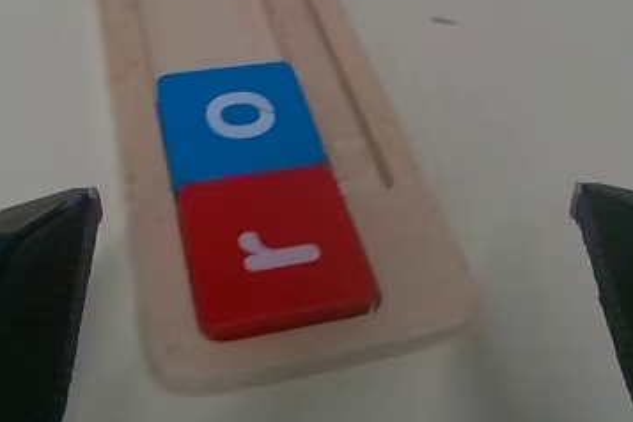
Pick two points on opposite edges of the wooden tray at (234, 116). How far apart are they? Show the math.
Physical span: about 6.1 cm
Opposite edges: (117, 141), (381, 85)
Span in pixels = sqrt((381 - 117)^2 + (141 - 85)^2) = 270 px
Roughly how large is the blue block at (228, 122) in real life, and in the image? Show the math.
Physical span: about 2.9 cm
Opposite edges: (164, 135), (307, 107)
Span in pixels = sqrt((307 - 164)^2 + (135 - 107)^2) = 146 px
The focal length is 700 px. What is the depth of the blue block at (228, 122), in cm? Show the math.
Depth = focal length * physical span / span in pixels = 700 * 2.9 / 146 = 13.9 cm
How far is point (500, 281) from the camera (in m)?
0.13
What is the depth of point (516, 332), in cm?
12.4
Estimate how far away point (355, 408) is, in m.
0.11
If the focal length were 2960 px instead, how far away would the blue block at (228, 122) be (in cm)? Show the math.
Depth = focal length * physical span / span in pixels = 2960 * 2.9 / 146 = 58.8 cm
